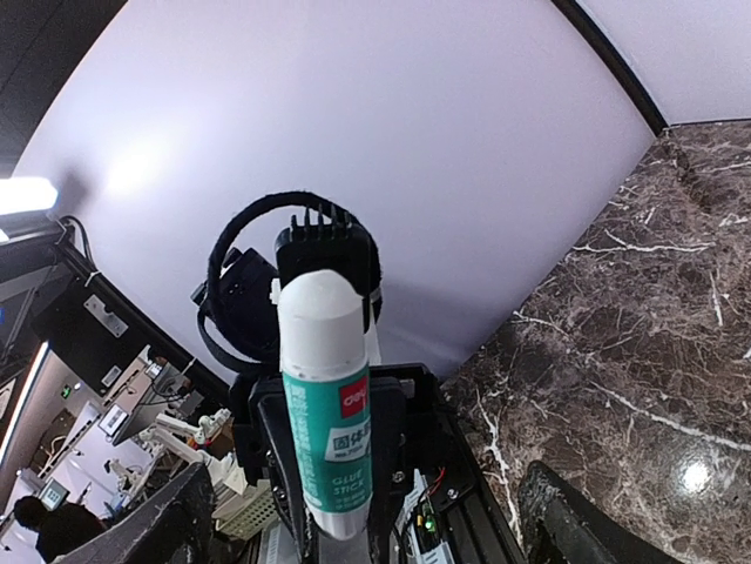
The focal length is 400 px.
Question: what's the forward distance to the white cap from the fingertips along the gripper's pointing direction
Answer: 1.8 cm.

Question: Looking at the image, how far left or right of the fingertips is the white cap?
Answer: 1.1 cm to the left.

